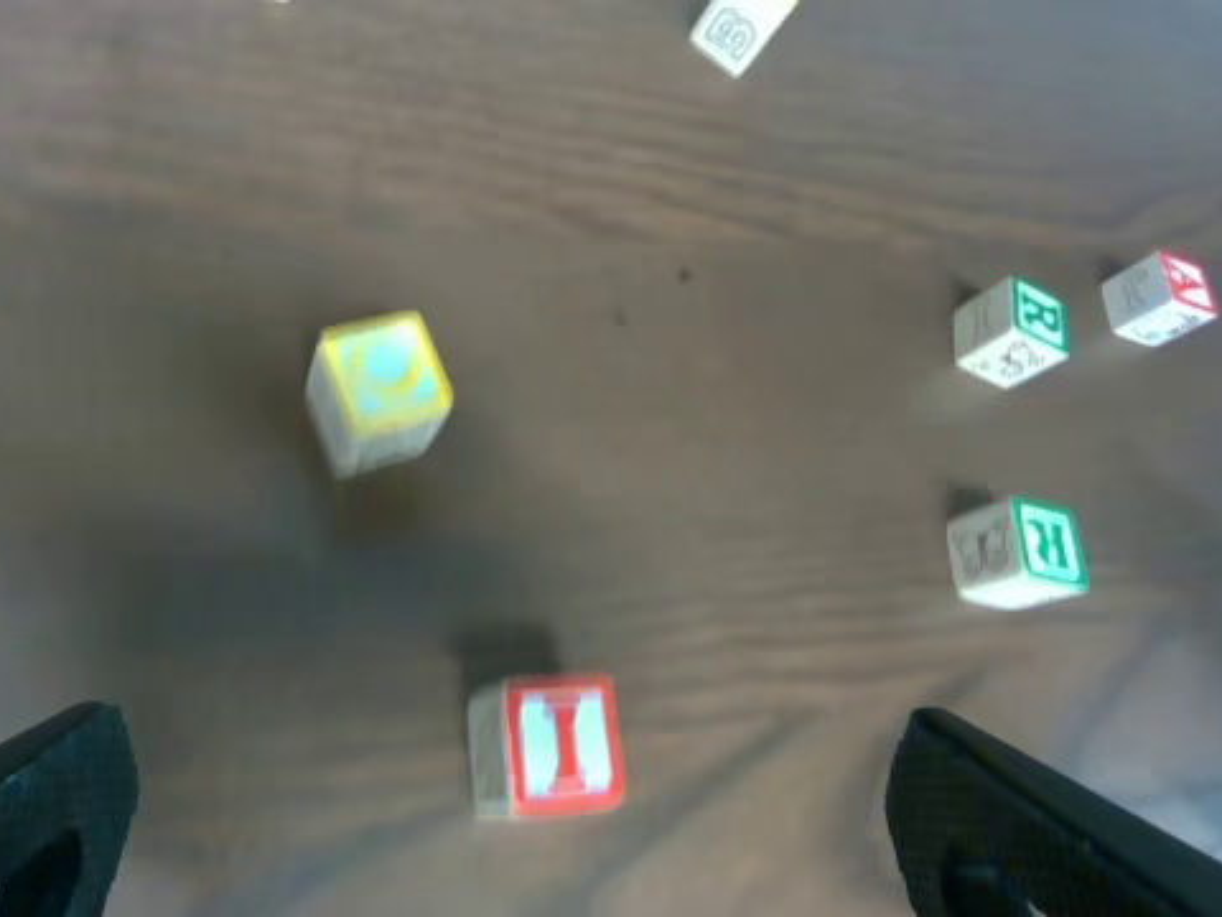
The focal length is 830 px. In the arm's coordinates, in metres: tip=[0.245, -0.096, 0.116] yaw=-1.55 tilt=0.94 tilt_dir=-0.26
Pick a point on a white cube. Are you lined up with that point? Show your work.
White cube: at (1157, 294)
Spot straight below the gripper: (316, 796)
Gap right in the picture ≈ 0.360 m
Gap up in the picture ≈ 0.221 m
Picture right, in the arm's axes = (cos(yaw), sin(yaw)) = (cos(-1.55), sin(-1.55)) = (0.021, -1.000)
Picture up, in the arm's axes = (-sin(yaw), cos(yaw)) = (1.000, 0.021)
Move = gap right · picture right + gap up · picture up = 0.360 · (0.021, -1.000) + 0.221 · (1.000, 0.021) = (0.229, -0.355) m
New position = tip + move = (0.245, -0.096) + (0.229, -0.355) = (0.474, -0.451) m
Distance to move = √(0.229² + (-0.355)²) = 0.422 m
Lined up (within 0.02 m)? 0.422 ≥ 0.02, so no
